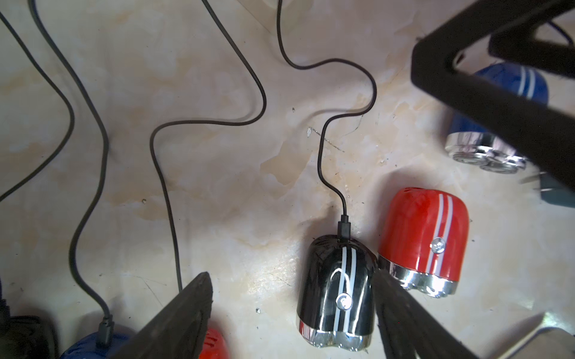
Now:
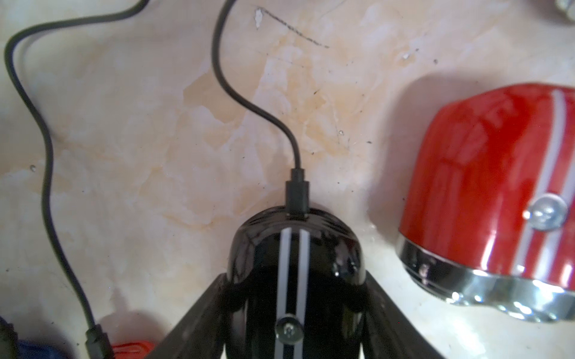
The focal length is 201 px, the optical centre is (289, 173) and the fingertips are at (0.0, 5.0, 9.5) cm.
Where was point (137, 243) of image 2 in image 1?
[213, 256]
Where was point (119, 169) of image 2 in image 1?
[209, 206]
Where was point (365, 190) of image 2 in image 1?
[359, 229]
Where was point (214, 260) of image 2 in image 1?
[265, 268]
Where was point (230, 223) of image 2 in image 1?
[279, 244]
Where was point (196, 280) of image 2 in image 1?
[250, 283]
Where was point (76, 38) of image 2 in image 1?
[197, 127]
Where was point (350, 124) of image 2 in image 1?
[353, 192]
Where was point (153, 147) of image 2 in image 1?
[235, 194]
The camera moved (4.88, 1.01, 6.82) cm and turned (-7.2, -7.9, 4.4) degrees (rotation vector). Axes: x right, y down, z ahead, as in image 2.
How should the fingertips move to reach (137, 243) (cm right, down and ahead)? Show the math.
In image 1: (213, 256)
Lens distortion: small
Corrected for the turn = (213, 256) rotated by (7.2, 7.9, -4.4) degrees = (251, 229)
Shift in x = 251 - 137 = 114 px
Pixels from centre = 251 - 289 = -38 px
Depth = (focal length * move right - pixels from centre * move ahead) / shift = (201 * 4.88 - (-38) * 6.82) / 114 = (980.88 - (-259.16)) / 114 = 1240.04 / 114 = 10.9 cm
Right of the camera: about -8.3 cm
Down from the camera: about 3.6 cm
Offset = (right, down, depth) - fingertips = (-8.3, 3.6, 10.9) - (0.0, 5.0, 9.5) = (-8.3, -1.4, 1.4) cm
Is that point where the fingertips would close? no
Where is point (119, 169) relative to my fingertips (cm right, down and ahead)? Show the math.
In image 1: (209, 206)
Lens distortion: small
Corrected for the turn = (209, 206) rotated by (7.2, 7.9, -4.4) degrees = (242, 184)
Shift in x = 242 - 119 = 123 px
Pixels from centre = 242 - 289 = -47 px
Depth = (focal length * move right - pixels from centre * move ahead) / shift = (201 * 4.88 - (-47) * 6.82) / 123 = (980.88 - (-320.54)) / 123 = 1301.42 / 123 = 10.6 cm
Right of the camera = (x - centre x) * depth / focal length = (119 - 289) * 10.6 / 201 = -9.0 cm
Down from the camera = (y - centre y) * depth / focal length = (169 - 173) * 10.6 / 201 = -0.2 cm
Offset = (right, down, depth) - fingertips = (-9.0, -0.2, 10.6) - (0.0, 5.0, 9.5) = (-9.0, -5.2, 1.1) cm
Is that point where the fingertips would close? no
